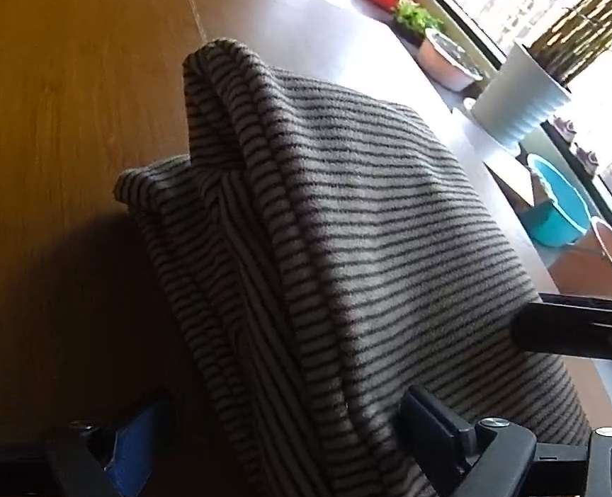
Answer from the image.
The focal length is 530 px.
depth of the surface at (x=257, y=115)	0.140 meters
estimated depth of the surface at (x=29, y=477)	0.083 meters
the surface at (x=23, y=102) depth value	0.217 meters
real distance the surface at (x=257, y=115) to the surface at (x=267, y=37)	0.281 meters
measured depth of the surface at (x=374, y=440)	0.126 meters
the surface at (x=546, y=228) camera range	1.727 meters
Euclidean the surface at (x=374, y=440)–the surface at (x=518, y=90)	2.010 meters
